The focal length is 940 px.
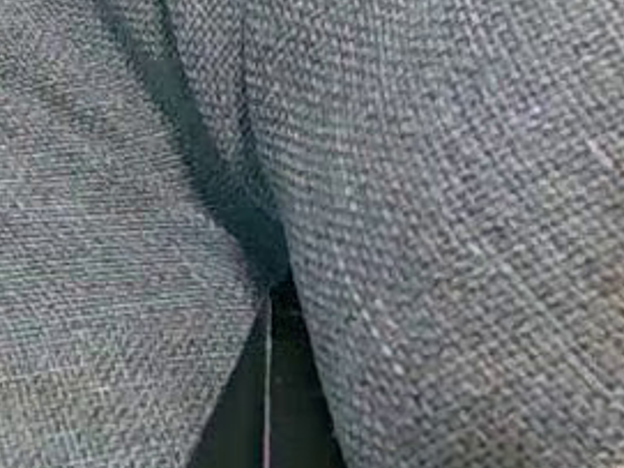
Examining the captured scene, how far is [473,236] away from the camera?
6.3 cm

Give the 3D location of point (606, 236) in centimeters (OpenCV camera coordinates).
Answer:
(1.9, 0.0, 6.1)

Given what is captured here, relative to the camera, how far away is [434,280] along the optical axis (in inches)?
2.53

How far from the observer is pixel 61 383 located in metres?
0.091

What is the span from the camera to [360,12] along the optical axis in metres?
0.075

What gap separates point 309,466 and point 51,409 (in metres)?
0.030

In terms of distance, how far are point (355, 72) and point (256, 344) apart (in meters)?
0.027

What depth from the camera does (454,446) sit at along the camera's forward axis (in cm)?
6.3

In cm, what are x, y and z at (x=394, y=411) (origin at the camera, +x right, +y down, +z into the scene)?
(0.6, 1.2, 6.6)

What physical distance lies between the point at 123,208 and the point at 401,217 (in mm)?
48

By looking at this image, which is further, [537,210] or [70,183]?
[70,183]

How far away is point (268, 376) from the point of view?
0.081 metres

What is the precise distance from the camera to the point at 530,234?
0.204ft

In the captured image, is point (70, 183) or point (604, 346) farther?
point (70, 183)

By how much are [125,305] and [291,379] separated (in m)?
0.027

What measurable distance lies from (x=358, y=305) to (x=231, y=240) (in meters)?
0.039

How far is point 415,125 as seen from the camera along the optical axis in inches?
2.65

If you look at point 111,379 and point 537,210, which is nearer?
point 537,210

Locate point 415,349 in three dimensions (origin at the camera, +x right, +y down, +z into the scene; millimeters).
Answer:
(7, 8, 65)

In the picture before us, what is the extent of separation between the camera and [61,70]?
0.108 metres
